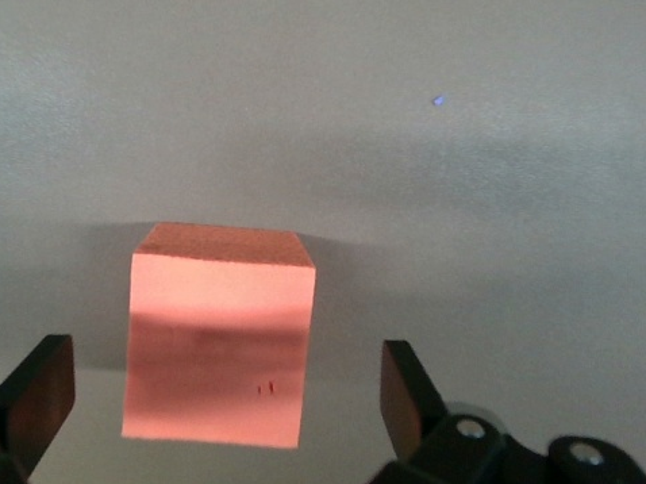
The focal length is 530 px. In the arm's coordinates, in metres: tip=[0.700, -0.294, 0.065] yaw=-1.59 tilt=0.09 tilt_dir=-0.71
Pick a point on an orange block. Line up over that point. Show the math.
Orange block: pixel (222, 296)
Going straight down, the gripper lands at: (228, 356)
Offset right in the image ≈ -0.001 m
Offset up in the image ≈ 0.020 m
Image right, in the arm's axes = (cos(yaw), sin(yaw)) = (cos(-1.59), sin(-1.59)) = (-0.019, -1.000)
Image up, in the arm's axes = (-sin(yaw), cos(yaw)) = (1.000, -0.019)
Move = offset right × image right + offset up × image up = -0.001 × (-0.019, -1.000) + 0.020 × (1.000, -0.019) = (0.020, 0.001) m
Target = tip + move = (0.700, -0.294) + (0.020, 0.001) = (0.720, -0.293) m
Length of the move = √(0.020² + 0.001²) = 0.02002 m
Lined up to begin with (within 0.02 m)? 0.02002 ≥ 0.02, so no
